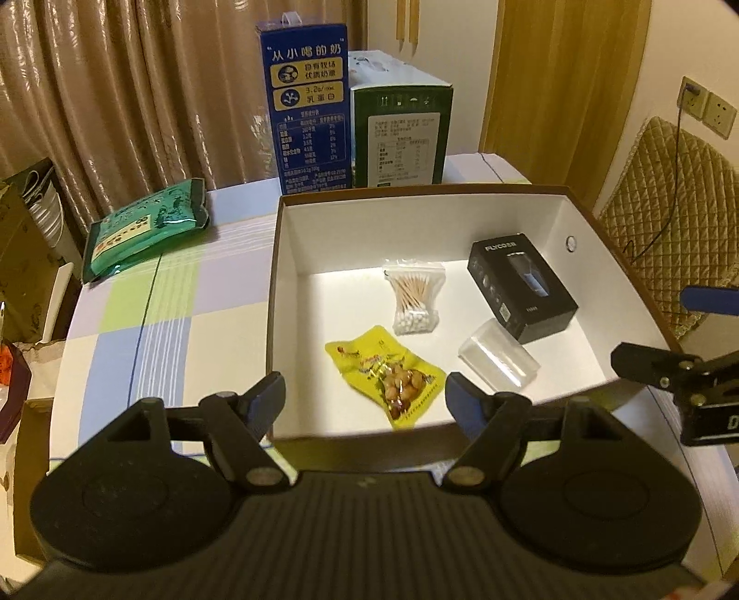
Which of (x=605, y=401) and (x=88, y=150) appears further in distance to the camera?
(x=88, y=150)

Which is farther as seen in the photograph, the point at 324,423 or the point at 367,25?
the point at 367,25

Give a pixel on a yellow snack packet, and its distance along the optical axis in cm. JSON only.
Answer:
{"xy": [385, 377], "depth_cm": 31.5}

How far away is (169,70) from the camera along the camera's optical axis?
91.8 cm

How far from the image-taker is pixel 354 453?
0.688 ft

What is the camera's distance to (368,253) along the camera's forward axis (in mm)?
408

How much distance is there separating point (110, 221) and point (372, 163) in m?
0.45

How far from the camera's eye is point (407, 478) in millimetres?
59

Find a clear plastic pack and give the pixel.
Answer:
(499,361)

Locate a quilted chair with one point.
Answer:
(665, 184)

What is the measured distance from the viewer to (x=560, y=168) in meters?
0.75

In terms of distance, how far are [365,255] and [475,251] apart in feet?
0.43

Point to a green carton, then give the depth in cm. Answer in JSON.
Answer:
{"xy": [400, 133], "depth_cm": 38.8}

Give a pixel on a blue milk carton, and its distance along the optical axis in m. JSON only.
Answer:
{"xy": [307, 115], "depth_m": 0.348}

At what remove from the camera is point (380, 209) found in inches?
14.24

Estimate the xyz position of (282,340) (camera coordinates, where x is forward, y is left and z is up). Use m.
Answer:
(0.264, 0.065, -0.036)

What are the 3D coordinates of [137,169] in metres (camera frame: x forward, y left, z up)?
(1.136, 0.951, 0.522)

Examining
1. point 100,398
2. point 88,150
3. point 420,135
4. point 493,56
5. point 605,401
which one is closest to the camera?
point 605,401

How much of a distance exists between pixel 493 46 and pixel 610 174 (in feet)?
1.92

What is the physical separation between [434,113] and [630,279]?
0.30m

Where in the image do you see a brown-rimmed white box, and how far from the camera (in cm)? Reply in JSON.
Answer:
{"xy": [277, 258], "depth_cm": 28.8}

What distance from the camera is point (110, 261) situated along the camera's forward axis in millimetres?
409

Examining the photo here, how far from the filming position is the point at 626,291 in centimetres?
28.0
